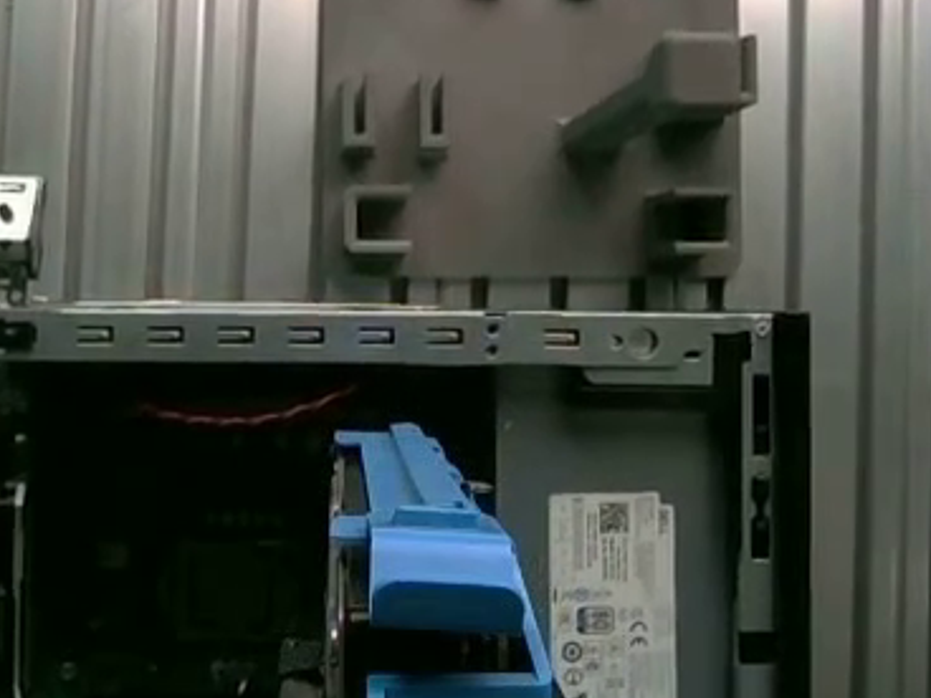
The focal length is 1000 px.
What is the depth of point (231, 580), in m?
0.461
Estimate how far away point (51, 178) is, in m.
0.485
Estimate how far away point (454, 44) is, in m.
0.490
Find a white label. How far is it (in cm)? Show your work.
Position in the image: (608, 537)
Endpoints: (550, 611), (674, 609)
Size in pixels = sqrt((674 - 550)^2 + (611 - 609)^2) = 124 px
Real size: about 4.2 cm
Depth = focal length * real size / size in pixels = 1000 * 4.2 / 124 = 33.9 cm
